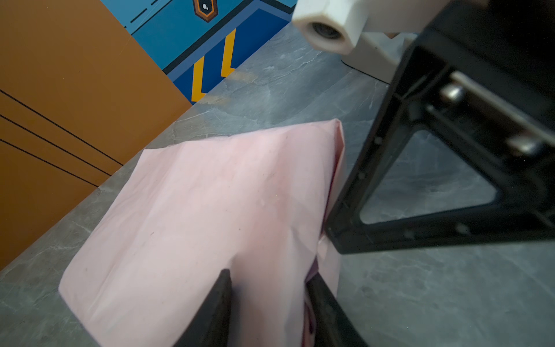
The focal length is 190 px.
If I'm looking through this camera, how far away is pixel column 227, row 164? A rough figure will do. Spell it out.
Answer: Thirteen centimetres.
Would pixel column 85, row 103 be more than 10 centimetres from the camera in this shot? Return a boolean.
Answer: True
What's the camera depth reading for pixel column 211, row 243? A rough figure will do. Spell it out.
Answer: Eleven centimetres.
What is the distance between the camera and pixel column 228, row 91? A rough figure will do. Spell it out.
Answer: Thirty-eight centimetres.
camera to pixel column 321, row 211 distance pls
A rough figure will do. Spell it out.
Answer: Nine centimetres.
